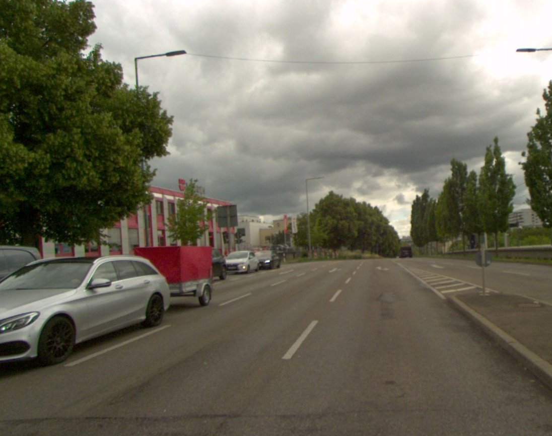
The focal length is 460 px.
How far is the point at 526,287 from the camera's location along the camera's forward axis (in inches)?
517

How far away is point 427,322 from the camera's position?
28.6ft

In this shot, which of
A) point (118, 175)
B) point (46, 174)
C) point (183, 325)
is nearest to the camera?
point (183, 325)

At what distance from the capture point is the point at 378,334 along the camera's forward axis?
26.0ft

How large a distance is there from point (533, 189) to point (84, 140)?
21946 millimetres

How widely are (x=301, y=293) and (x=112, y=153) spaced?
7722mm

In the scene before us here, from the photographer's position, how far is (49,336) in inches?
271

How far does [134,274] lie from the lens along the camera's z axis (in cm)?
963

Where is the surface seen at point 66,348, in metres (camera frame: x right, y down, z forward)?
(-2.83, 1.87, 7.18)

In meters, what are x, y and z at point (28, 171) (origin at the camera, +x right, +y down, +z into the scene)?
(-6.94, -1.30, 15.46)

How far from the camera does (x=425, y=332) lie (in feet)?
25.6

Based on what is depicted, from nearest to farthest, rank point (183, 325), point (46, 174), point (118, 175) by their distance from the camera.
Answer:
point (183, 325)
point (46, 174)
point (118, 175)

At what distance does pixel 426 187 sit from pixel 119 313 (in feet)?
231

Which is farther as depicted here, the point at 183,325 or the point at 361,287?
the point at 361,287

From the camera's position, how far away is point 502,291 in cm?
1281

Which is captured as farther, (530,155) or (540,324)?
(530,155)

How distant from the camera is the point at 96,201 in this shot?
2148 cm

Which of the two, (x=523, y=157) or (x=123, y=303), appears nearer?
(x=123, y=303)

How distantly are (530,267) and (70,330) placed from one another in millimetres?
22086

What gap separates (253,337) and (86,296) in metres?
2.74

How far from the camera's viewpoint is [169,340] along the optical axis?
8872 millimetres

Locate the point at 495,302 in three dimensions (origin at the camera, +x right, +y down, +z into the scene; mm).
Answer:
(5027, 1926, 9557)

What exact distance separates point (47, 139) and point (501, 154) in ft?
103
